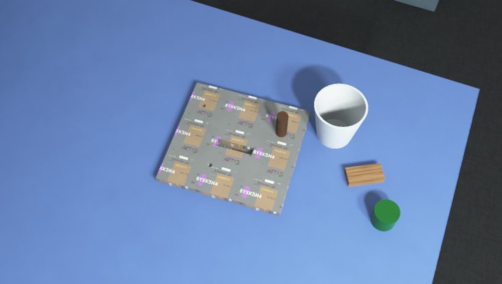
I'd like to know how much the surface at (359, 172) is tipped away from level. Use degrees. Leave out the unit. 0
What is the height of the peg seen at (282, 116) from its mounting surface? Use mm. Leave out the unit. 52
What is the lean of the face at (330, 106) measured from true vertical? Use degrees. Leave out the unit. 9
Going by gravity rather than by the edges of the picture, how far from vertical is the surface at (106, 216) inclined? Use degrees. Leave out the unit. 90
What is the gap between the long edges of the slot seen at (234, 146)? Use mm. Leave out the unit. 13
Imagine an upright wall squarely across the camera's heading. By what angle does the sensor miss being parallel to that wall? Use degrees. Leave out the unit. 61
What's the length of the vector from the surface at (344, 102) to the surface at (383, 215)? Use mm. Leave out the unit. 198
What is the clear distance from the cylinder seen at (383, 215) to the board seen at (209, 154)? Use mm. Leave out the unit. 136
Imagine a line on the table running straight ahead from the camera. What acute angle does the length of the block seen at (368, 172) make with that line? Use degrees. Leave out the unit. 82
